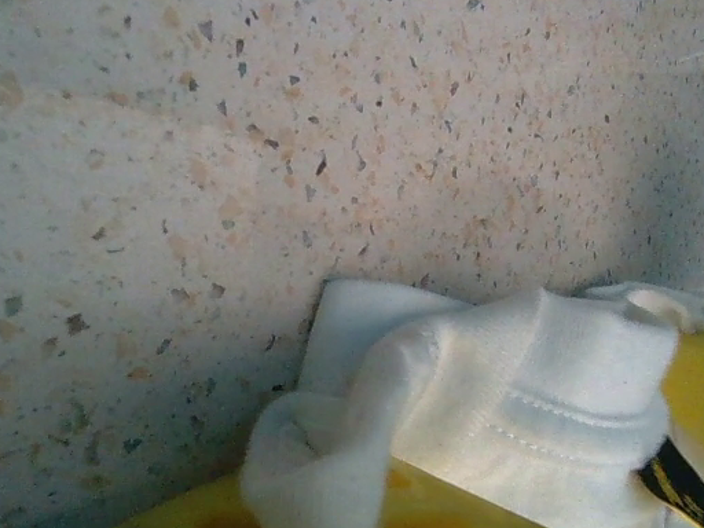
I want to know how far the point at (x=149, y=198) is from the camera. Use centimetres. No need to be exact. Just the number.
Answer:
7
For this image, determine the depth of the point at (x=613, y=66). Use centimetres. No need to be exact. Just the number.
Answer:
17
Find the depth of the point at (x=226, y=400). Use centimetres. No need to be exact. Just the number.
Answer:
8
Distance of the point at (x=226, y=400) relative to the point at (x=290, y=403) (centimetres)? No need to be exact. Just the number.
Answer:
1
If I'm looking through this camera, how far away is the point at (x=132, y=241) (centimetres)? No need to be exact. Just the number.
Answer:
7
